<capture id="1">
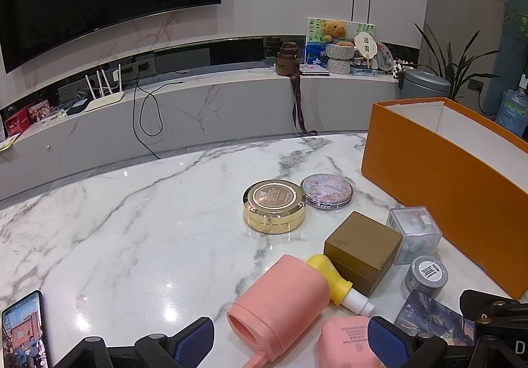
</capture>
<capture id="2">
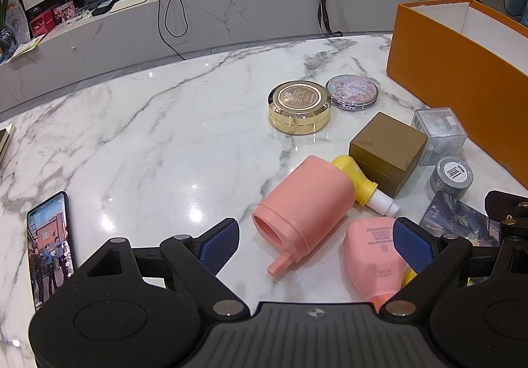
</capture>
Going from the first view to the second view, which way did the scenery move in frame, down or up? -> up
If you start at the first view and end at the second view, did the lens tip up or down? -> down
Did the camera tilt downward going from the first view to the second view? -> yes
